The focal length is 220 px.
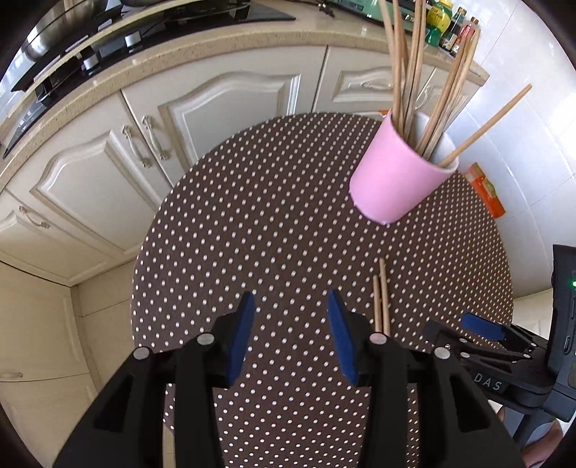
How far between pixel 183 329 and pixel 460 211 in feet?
1.310

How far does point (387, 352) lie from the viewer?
6.7 cm

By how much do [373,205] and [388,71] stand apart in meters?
0.480

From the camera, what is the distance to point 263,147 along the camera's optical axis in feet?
0.850

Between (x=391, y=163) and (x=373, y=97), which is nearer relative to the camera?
(x=391, y=163)

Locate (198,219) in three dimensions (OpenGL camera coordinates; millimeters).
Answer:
(-96, 23, -218)

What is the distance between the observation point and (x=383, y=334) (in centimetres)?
7.7

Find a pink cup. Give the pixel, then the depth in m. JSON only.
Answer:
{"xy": [392, 179], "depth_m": 0.179}

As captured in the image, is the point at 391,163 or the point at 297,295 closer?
the point at 391,163

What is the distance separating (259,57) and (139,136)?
0.284m

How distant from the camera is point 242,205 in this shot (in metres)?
0.229

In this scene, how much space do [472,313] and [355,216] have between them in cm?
22.0

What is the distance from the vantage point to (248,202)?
0.231 meters

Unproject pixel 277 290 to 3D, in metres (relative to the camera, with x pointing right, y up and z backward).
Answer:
(-0.012, -0.047, -0.204)

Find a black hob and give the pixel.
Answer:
[107, 43]

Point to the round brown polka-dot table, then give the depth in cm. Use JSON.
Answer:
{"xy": [251, 230], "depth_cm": 22.1}

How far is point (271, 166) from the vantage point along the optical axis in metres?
0.250

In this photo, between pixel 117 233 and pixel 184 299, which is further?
pixel 117 233

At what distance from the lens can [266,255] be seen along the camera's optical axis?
0.214m

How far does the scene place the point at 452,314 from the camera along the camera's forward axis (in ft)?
0.701
